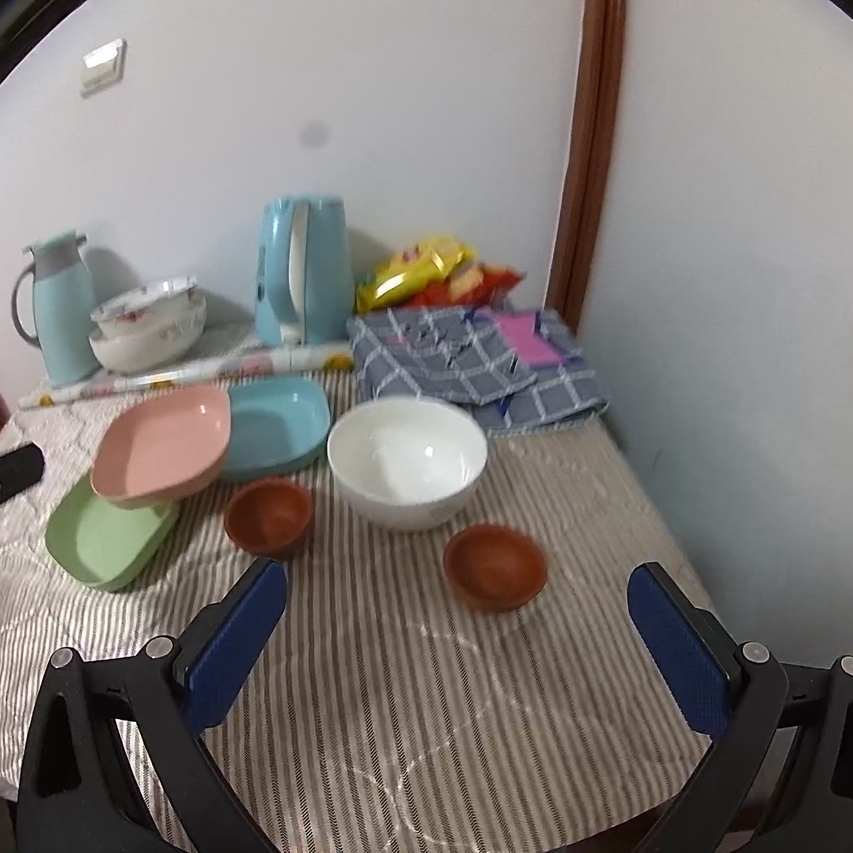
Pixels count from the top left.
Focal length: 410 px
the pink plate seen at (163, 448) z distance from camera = 30.3 centimetres
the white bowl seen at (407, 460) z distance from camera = 34.6 centimetres
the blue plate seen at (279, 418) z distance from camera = 39.3 centimetres
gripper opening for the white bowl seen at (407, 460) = 11.6 centimetres
